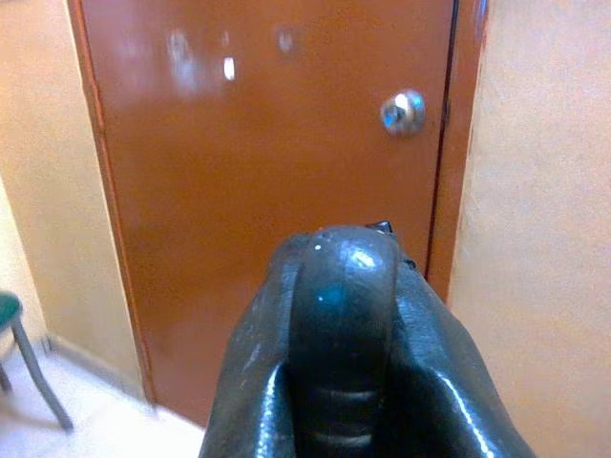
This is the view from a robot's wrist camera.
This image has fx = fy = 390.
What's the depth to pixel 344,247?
64 mm, roughly.
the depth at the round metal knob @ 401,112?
The camera is 562 mm from the round metal knob @ 401,112.
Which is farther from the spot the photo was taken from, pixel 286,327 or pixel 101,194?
Pixel 101,194.
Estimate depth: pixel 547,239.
518 mm.
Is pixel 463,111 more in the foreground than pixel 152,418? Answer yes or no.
Yes.
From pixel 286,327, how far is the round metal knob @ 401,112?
Roughly 548 mm in a straight line.
